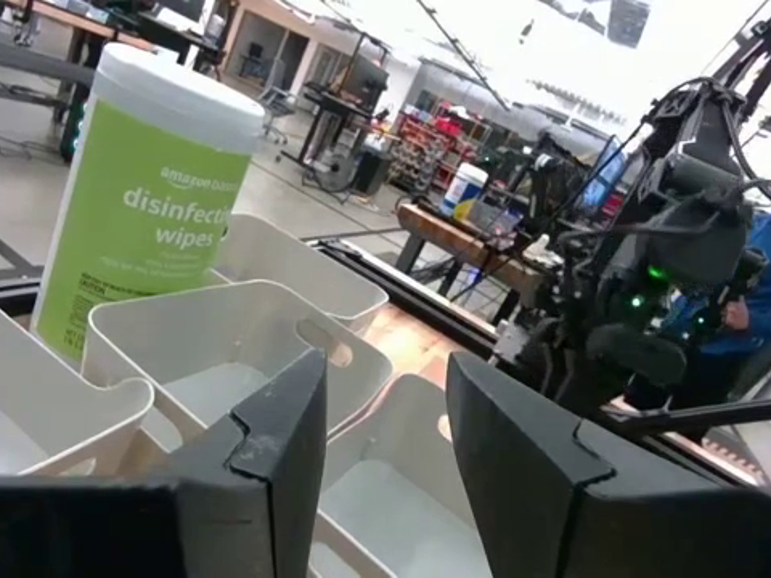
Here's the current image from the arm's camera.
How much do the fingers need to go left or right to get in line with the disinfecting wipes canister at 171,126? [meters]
0.110 meters to the left
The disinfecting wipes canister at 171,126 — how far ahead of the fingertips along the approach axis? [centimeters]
21.4 centimeters
